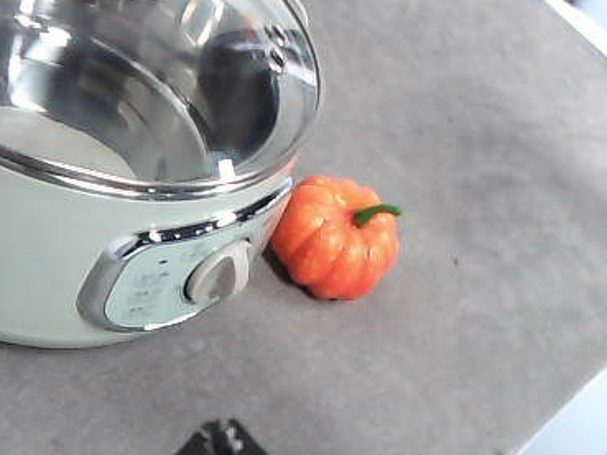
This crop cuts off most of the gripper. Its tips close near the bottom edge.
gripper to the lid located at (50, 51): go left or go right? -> left
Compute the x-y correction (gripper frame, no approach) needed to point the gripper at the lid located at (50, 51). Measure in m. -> left 0.101, then up 0.052
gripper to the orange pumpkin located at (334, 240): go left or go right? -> right
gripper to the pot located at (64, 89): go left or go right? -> left
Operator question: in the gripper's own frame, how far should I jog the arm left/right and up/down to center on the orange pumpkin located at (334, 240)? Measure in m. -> right 0.070, then down 0.058
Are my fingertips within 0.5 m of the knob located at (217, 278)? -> Yes
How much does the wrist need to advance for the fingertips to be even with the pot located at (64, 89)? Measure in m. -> 0.363
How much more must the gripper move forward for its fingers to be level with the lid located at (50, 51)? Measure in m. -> 0.350
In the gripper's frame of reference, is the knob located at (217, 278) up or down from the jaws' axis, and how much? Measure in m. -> down 0.042
